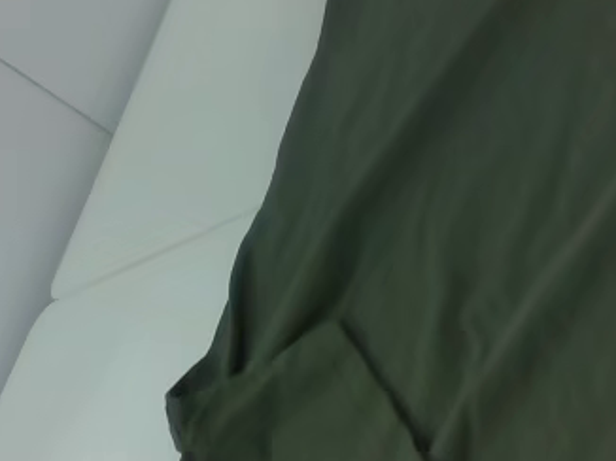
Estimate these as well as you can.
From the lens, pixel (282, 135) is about 0.755 metres away.
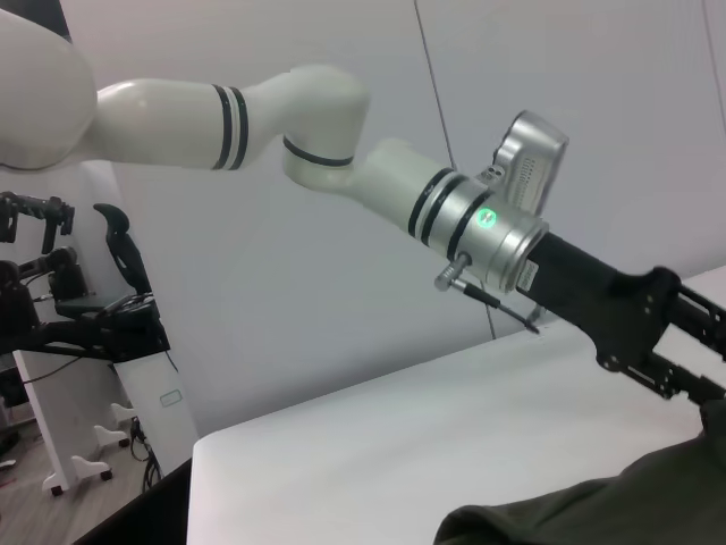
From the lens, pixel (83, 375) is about 4.342 metres away.
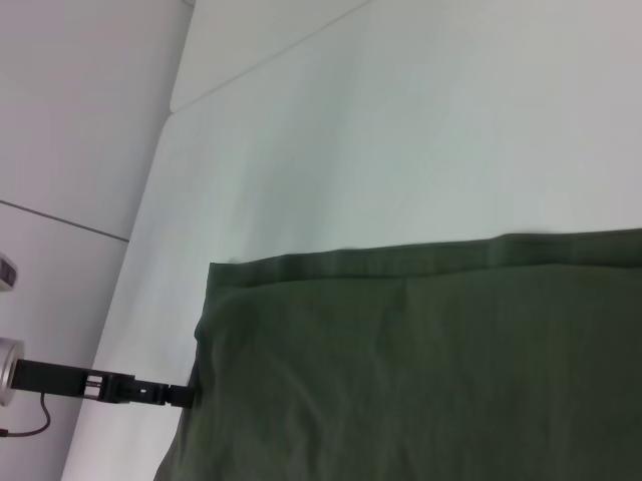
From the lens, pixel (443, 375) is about 0.339 metres away.
